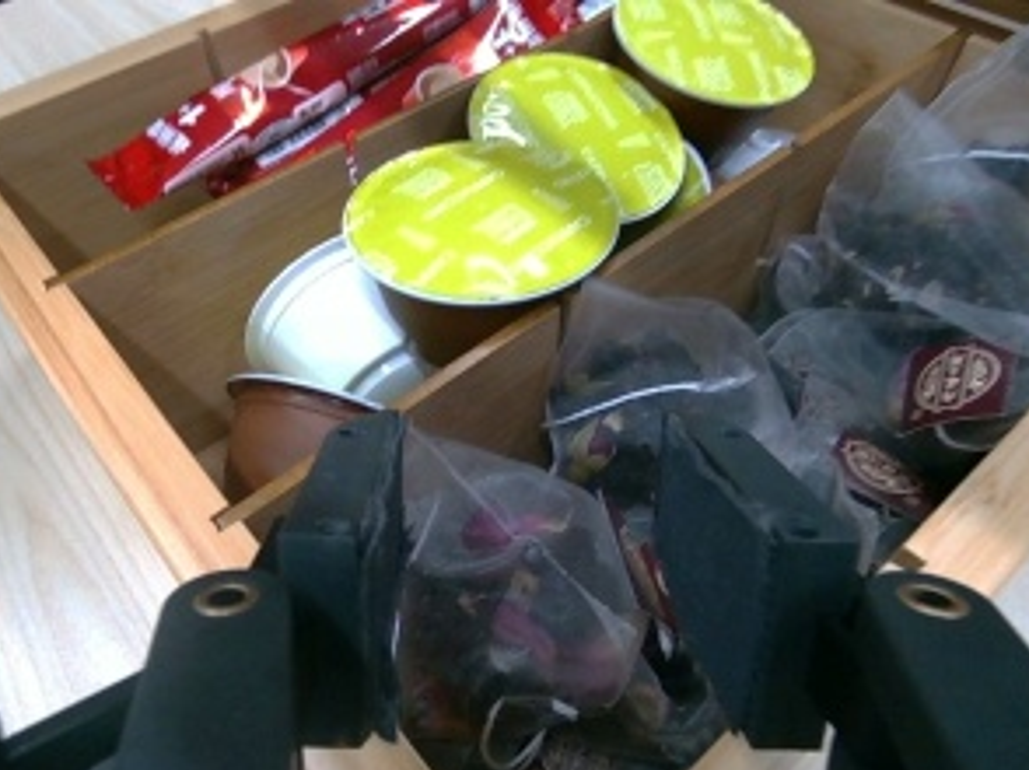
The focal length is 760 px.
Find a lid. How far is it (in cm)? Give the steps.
Pixel: (477, 218)
Edges: (344, 222), (617, 222)
Span in pixels = 617 - 344 = 273 px
Actual span ~ 5.2 cm
Depth = focal length * actual span / span in pixels = 760 * 5.2 / 273 = 14.5 cm
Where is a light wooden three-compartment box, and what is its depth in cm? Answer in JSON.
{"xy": [127, 288], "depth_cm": 15.7}
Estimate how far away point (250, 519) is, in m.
0.115
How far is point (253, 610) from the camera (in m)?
0.066
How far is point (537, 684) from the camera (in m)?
0.109
